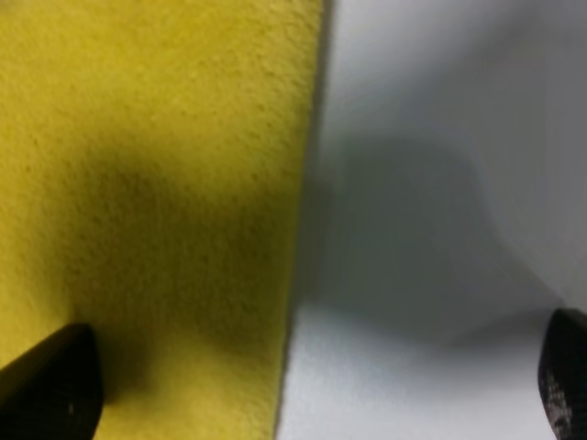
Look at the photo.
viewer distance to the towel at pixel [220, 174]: 5 inches
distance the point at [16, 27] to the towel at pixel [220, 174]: 2 inches
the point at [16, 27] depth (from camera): 5 inches
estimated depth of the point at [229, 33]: 4 inches
